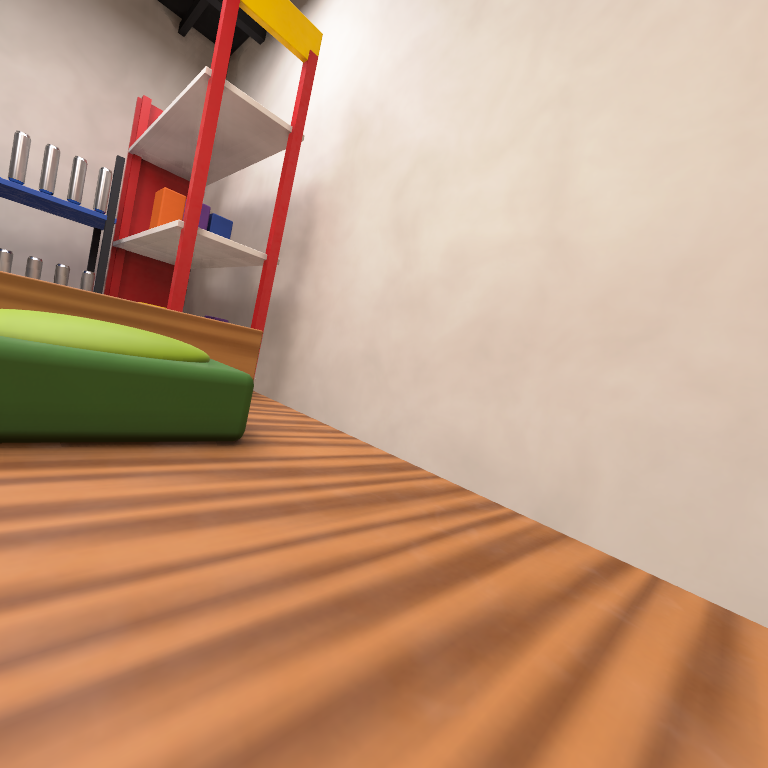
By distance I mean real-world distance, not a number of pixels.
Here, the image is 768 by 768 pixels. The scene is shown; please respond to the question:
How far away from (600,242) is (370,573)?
1196 mm

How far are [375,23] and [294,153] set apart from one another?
2.738ft

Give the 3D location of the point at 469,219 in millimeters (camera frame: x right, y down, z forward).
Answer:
(326, -627, 1411)

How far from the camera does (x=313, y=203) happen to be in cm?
217.2

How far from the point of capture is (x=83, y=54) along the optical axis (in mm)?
2739

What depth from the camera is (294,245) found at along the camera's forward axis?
7.443ft

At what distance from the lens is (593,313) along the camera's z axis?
1.08 meters

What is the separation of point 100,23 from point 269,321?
271.0cm

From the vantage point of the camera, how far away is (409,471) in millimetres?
482

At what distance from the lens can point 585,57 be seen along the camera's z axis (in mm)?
1175

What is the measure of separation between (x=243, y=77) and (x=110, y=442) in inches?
155.13

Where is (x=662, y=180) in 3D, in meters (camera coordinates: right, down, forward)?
(0.751, -0.549, 0.998)

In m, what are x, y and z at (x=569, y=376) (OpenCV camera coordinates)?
(0.555, -0.022, 1.106)

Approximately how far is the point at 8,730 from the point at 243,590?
9.2cm

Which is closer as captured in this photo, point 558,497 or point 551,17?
point 558,497

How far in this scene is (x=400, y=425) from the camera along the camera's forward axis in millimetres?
1536

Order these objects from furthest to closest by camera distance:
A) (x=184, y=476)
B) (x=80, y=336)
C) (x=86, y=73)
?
(x=86, y=73) → (x=80, y=336) → (x=184, y=476)

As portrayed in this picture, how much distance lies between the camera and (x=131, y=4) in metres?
2.87

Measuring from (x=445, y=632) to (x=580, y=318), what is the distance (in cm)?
111.1

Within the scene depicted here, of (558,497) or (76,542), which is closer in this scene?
(76,542)

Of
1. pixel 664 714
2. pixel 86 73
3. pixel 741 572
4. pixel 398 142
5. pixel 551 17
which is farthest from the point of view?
pixel 86 73

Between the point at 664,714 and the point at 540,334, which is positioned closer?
the point at 664,714

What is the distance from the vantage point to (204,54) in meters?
3.26
